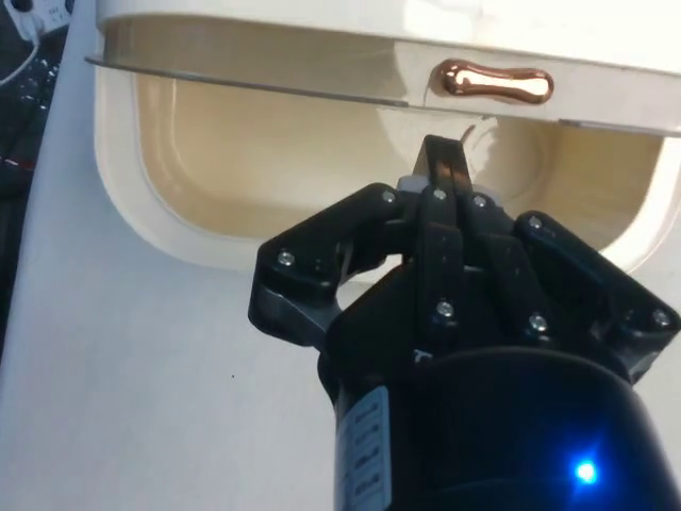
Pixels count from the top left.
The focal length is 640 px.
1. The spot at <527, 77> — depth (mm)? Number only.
252
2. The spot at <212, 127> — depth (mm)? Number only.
498
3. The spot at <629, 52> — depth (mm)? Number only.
250
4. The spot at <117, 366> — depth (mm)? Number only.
541
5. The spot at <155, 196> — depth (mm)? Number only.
365
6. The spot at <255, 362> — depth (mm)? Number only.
550
